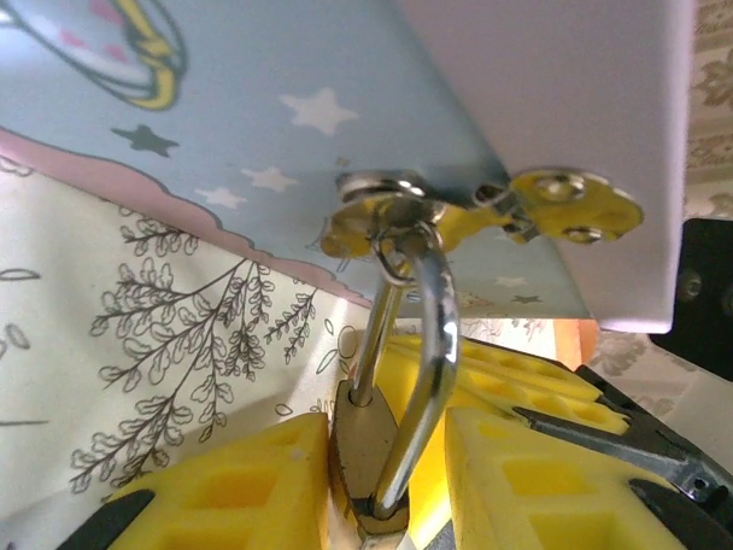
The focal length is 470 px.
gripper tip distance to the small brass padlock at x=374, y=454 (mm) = 5
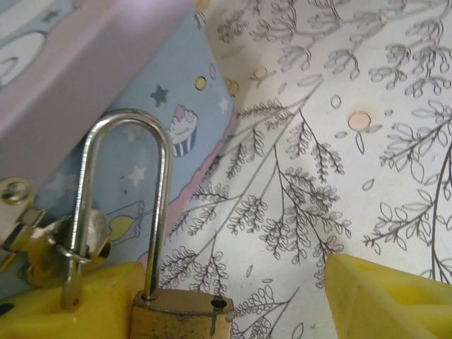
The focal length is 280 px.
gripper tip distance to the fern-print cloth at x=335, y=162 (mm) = 60
